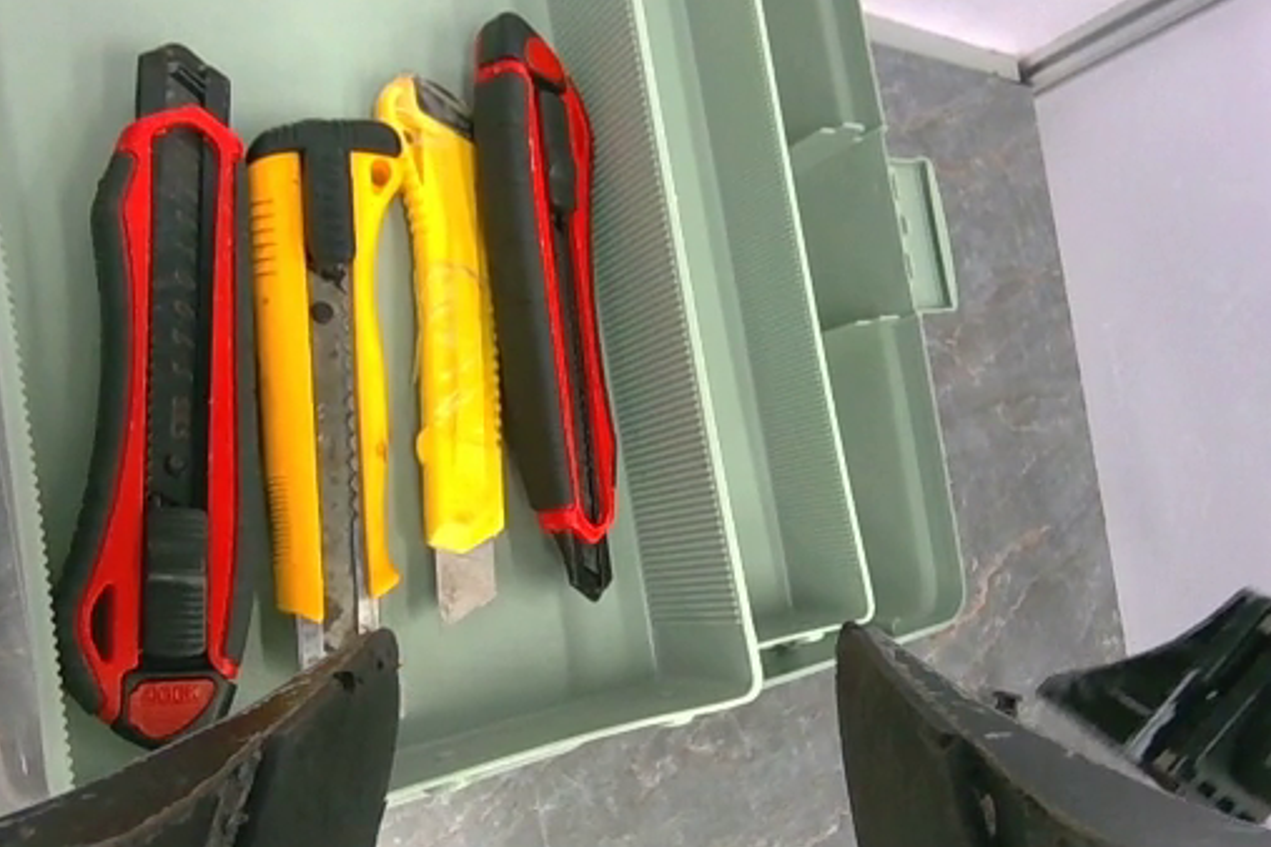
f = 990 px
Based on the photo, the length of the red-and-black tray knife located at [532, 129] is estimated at 15.1 centimetres.
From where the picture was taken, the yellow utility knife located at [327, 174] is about 23.6 centimetres away.
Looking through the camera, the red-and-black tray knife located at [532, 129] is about 26.2 centimetres away.
